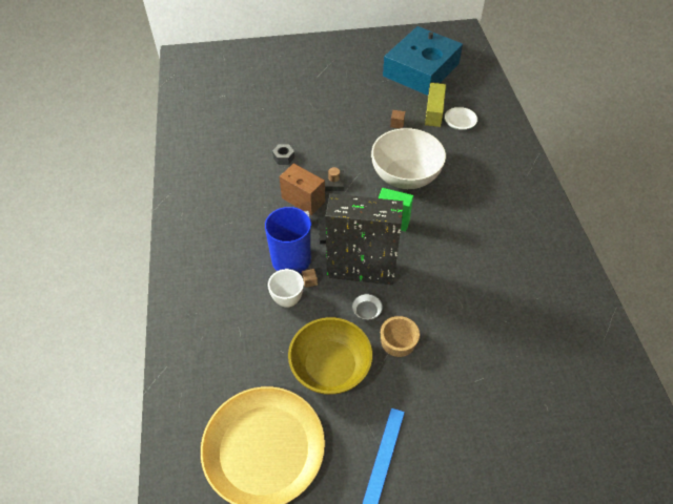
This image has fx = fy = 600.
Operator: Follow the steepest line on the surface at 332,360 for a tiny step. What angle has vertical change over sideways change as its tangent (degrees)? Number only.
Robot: 0
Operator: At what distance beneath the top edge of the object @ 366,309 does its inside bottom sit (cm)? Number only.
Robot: 1.1
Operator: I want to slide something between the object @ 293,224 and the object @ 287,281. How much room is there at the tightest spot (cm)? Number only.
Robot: 1.6
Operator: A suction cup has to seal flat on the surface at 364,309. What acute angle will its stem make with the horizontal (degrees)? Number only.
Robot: 89
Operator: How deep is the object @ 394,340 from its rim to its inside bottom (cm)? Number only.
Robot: 2.4
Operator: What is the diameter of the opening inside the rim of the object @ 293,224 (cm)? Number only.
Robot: 7.3
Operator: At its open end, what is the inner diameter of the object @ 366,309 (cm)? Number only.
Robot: 4.8
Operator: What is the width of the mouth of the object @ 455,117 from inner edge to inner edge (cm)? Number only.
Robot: 6.1
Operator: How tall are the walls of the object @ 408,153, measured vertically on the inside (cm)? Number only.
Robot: 5.5
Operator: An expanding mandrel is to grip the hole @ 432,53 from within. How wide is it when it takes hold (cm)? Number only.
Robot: 4.8
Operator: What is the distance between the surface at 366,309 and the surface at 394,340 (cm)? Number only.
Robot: 7.5
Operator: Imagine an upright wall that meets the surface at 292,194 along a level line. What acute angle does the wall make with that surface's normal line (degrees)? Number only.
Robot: 90
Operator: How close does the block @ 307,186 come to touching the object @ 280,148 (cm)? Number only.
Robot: 6.0
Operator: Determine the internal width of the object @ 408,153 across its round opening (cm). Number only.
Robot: 13.8
